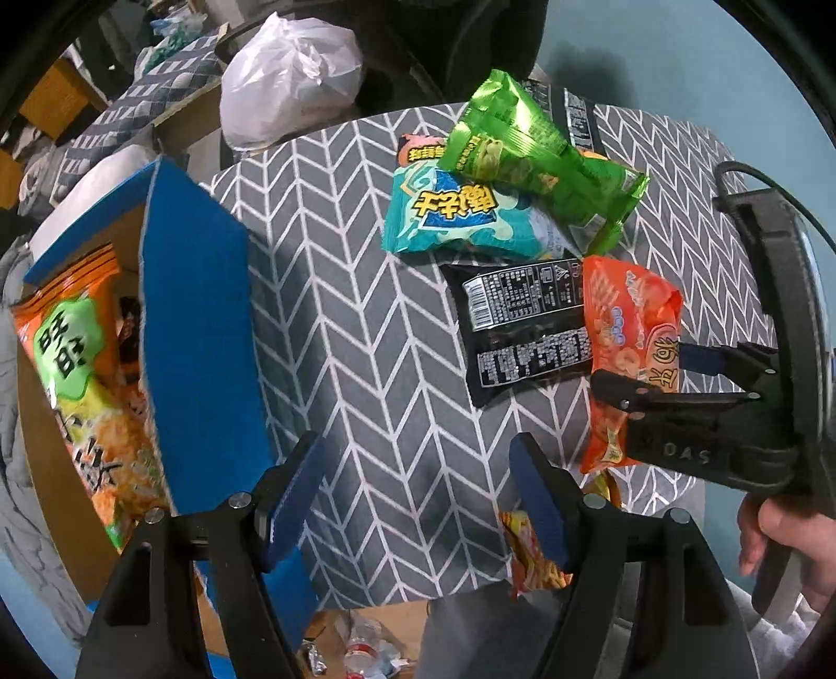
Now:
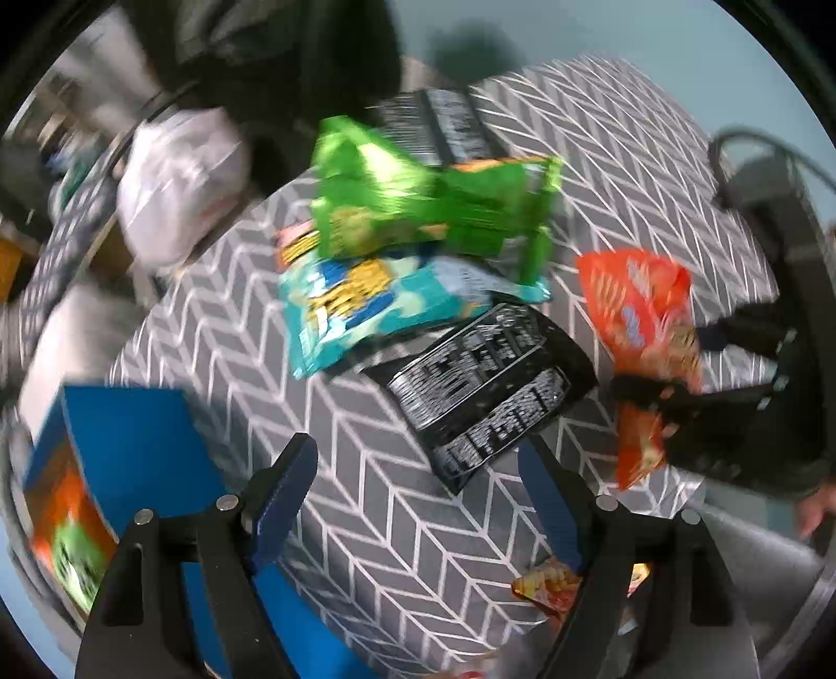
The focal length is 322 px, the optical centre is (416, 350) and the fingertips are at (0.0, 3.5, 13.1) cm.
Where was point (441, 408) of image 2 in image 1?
[503, 317]
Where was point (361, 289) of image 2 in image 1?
[468, 202]
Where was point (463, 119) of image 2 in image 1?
[582, 121]
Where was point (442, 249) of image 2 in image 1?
[538, 203]
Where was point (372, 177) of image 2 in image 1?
[515, 124]
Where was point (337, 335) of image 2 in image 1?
[435, 228]
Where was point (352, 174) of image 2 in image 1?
[499, 115]
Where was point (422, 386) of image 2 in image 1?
[494, 293]
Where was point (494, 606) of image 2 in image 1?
[463, 543]
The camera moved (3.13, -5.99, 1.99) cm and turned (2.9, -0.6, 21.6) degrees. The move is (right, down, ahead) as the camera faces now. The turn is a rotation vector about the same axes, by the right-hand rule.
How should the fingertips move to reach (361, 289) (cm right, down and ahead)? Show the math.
Match in image 1: (468, 202)
Lens distortion: too large to triangulate
Depth ≈ 18.6 cm
Right of the camera = (x - centre x) * depth / focal length = (361 - 416) * 18.6 / 322 = -3.2 cm
Down from the camera = (y - centre y) * depth / focal length = (289 - 350) * 18.6 / 322 = -3.5 cm
From the fingertips = (right, down, depth) - fingertips = (-3.2, -3.5, 18.6) - (0.0, 3.5, 13.1) = (-3.2, -7.0, 5.5) cm
Between the fingers? no
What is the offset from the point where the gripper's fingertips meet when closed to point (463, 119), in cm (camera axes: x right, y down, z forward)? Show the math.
Match in image 1: (582, 121)
Lens distortion: too large to triangulate
Depth ≈ 19.5 cm
Right of the camera ≈ 3.6 cm
Down from the camera ≈ -17.5 cm
From the fingertips = (right, down, depth) - fingertips = (3.6, -17.5, 19.5) - (0.0, 3.5, 13.1) = (3.6, -21.0, 6.4) cm
Between the fingers? no
